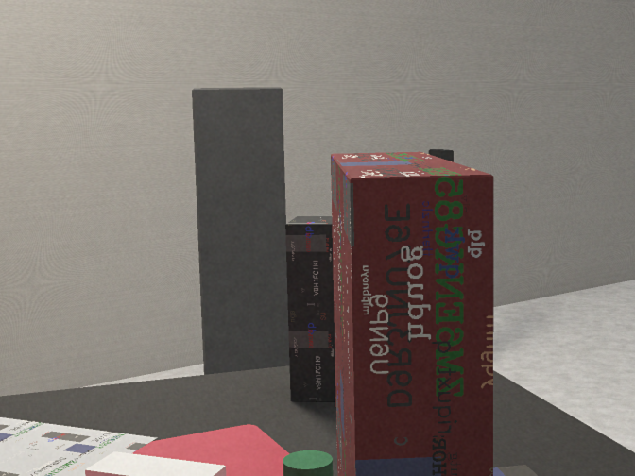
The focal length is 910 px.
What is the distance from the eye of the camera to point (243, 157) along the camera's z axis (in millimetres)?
2238

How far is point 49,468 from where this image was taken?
2.663 ft

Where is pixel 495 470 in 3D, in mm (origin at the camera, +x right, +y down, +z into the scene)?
(141, 184, 712)

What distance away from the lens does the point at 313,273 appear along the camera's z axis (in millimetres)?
956

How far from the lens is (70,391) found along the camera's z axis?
104.1 cm

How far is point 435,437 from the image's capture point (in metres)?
0.360

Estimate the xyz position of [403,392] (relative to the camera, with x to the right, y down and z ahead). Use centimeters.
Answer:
(3.4, 6.1, 35.7)

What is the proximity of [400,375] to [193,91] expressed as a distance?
1918 millimetres

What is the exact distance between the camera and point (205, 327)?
226.7cm

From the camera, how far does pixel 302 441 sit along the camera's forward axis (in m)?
0.860

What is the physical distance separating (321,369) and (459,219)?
640 mm

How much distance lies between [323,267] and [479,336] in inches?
23.67

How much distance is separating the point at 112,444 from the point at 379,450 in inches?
22.17

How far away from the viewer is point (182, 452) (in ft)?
2.757

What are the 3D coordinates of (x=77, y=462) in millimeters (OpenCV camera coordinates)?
(-216, 202, 825)

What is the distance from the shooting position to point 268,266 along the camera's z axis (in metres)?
2.291
